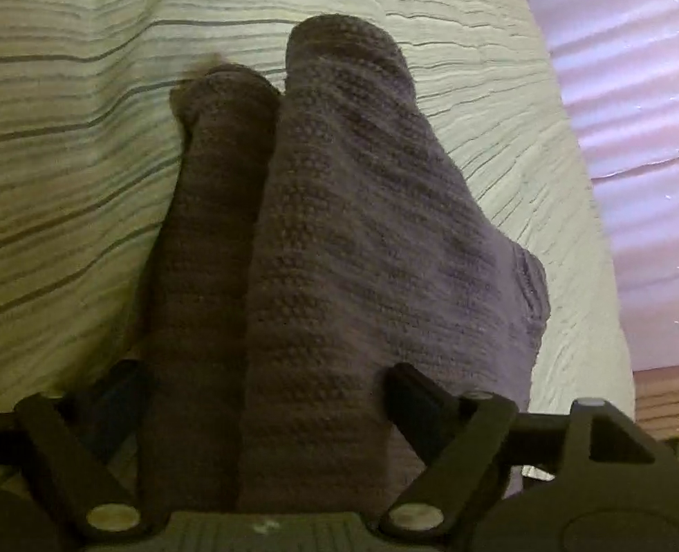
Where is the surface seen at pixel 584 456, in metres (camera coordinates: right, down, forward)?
(0.041, 0.030, 0.076)

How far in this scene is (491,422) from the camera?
0.09 metres

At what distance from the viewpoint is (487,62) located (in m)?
0.57

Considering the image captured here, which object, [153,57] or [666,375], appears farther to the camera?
[666,375]

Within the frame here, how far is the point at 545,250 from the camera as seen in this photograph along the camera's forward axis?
62.2 centimetres

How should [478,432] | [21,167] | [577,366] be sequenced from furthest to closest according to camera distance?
[577,366], [21,167], [478,432]

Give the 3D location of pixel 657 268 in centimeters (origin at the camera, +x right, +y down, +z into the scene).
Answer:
(116.6, -1.3, 163.5)

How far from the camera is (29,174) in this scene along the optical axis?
0.12m

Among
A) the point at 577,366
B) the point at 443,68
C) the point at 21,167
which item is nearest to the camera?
the point at 21,167

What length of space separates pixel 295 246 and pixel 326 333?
0.073 ft

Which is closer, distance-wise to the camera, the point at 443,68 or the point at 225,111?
the point at 225,111

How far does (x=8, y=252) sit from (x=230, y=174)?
0.229 ft

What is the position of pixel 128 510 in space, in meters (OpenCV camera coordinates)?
(-0.028, 0.032, 0.062)

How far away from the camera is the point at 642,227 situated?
160.9 centimetres

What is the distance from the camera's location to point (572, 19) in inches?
56.17

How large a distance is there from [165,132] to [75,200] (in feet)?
0.14

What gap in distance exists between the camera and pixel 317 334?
0.12 meters

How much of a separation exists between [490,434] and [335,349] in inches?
1.77

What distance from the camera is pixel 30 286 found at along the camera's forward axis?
0.11 meters

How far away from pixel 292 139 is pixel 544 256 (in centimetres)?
55.1

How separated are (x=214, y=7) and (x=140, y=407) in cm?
15.3

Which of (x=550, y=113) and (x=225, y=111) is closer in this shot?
(x=225, y=111)

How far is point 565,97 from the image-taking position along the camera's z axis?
1.56 metres
